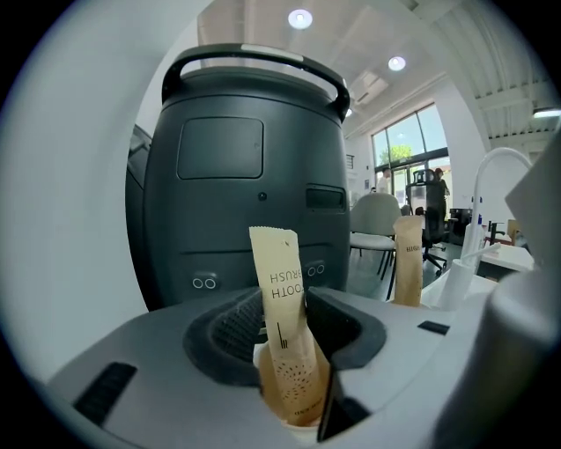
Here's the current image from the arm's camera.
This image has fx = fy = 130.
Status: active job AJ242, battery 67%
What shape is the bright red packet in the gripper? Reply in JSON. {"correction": "The packet is beige, not bright red", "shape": "long and narrow"}
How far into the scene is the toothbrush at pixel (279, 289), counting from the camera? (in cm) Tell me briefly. About 9.8 centimeters.
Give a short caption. Gripper holding a paper toothbrush packet
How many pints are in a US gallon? There are 8 pints in a US gallon.
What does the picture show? A dark gripper holds a paper packet printed with toothbrush lettering over a cup, in front of a large dark case in a bright room with chairs and tall windows.
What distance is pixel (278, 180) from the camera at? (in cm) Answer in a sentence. I'd estimate 23.9 centimeters.
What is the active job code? AJ242
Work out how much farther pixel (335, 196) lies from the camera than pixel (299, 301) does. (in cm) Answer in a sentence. Depth difference is 19.8 centimeters.
